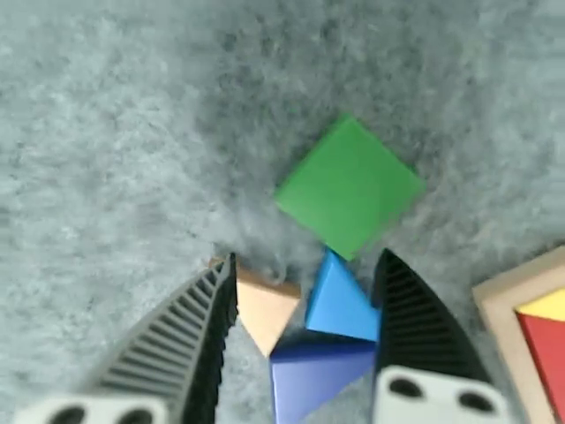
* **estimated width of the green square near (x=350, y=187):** 3.8 cm.
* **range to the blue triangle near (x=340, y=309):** 15.1 cm.
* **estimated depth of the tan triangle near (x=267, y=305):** 15.0 cm.
